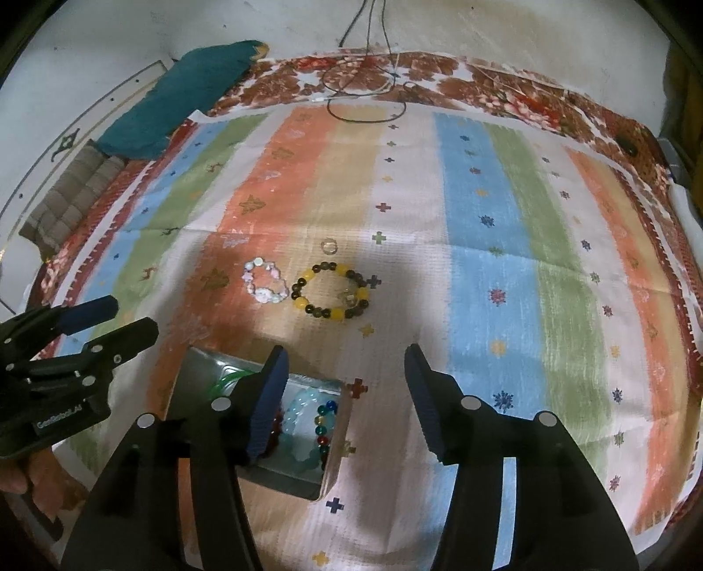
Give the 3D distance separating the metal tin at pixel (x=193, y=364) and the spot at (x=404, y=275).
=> 9.1 inches.
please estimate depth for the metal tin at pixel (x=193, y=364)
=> 8.0 inches.
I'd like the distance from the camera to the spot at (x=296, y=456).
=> 8.1 inches.
